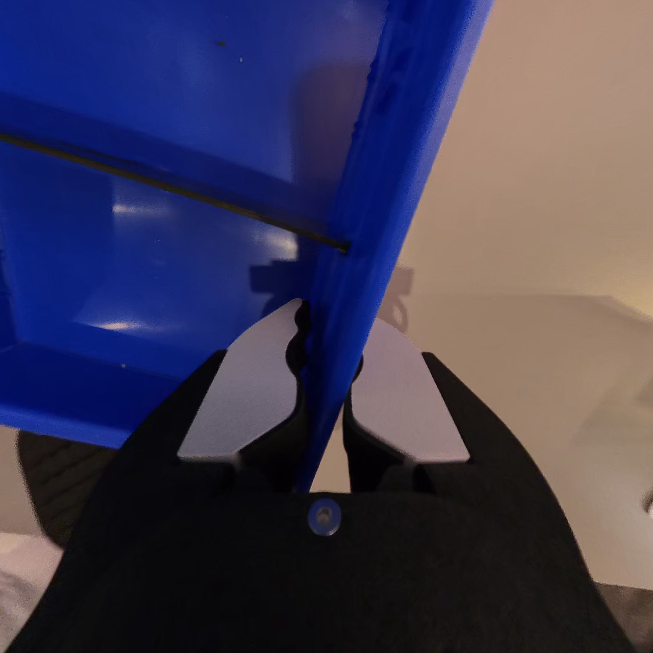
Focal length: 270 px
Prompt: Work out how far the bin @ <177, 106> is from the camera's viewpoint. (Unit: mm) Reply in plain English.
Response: Maybe 133 mm.

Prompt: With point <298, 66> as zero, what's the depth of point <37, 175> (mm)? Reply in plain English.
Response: That's about 22 mm.

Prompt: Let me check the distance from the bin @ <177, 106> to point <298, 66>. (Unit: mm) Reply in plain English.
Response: Around 62 mm.

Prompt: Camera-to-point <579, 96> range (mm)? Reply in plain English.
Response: Roughly 129 mm from the viewpoint.

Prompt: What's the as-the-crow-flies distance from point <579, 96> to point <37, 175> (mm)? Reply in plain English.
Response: Looks like 277 mm.

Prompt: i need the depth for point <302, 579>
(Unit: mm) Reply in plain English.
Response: It's about 42 mm away.

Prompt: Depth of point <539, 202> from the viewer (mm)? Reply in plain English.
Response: Its depth is about 148 mm.

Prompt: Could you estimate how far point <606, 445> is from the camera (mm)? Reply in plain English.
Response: Maybe 219 mm.

